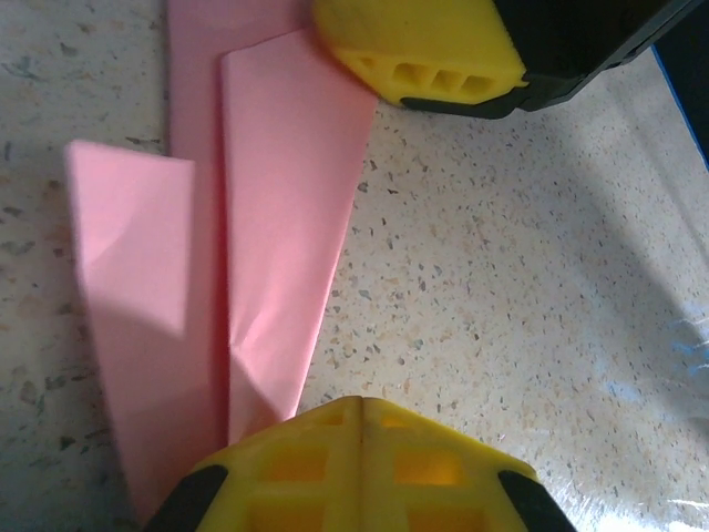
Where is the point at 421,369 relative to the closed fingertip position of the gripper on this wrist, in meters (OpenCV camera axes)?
(0.018, -0.005, 0.030)

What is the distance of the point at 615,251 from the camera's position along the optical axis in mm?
236

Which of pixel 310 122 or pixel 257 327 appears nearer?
pixel 257 327

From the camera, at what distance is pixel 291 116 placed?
11.4cm

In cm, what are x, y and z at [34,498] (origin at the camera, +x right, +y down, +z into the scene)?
(-4.9, 3.6, 6.6)

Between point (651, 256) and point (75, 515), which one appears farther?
point (651, 256)

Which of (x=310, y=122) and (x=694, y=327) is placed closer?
(x=310, y=122)

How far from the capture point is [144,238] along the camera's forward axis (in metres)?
0.080

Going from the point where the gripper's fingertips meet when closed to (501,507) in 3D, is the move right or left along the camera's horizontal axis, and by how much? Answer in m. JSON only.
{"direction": "right", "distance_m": 0.018}

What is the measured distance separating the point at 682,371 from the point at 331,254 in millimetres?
250

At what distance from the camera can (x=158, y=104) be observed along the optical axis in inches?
3.74

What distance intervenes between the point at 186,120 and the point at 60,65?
0.081 ft

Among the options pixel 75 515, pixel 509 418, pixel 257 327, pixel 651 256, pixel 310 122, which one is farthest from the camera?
pixel 651 256

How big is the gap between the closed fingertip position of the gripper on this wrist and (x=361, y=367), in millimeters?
19

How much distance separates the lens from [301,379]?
0.315ft

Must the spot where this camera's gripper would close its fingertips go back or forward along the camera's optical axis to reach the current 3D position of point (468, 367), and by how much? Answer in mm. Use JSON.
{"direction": "forward", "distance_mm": 42}

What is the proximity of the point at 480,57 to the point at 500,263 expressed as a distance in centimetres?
7.3

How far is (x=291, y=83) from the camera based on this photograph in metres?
0.117

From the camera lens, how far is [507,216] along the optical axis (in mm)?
175

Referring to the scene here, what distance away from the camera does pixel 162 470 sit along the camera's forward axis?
7.5 cm

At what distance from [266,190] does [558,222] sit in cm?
15.3

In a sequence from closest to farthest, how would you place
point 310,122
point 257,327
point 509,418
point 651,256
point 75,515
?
point 75,515
point 257,327
point 310,122
point 509,418
point 651,256

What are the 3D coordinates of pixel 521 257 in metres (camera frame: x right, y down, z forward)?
(0.067, -0.003, 0.173)

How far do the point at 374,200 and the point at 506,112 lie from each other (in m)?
0.059

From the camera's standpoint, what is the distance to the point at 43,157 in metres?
0.079

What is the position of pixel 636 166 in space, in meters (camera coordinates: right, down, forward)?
(0.199, -0.070, 0.301)

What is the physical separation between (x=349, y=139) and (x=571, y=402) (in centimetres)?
13.1
